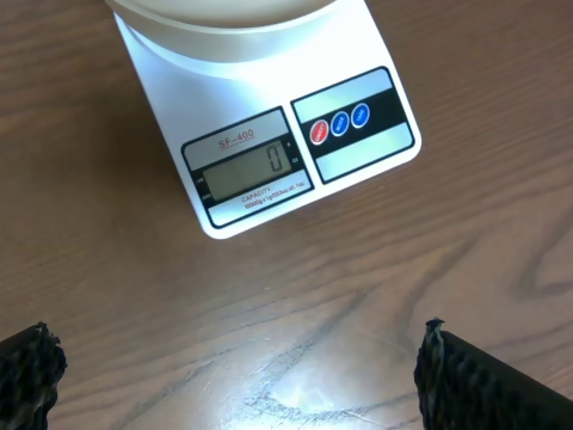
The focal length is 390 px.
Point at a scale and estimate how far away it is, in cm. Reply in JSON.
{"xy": [288, 124], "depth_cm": 23.7}
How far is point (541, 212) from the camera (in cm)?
26.1
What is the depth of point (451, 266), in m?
0.25
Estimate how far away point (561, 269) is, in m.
0.26
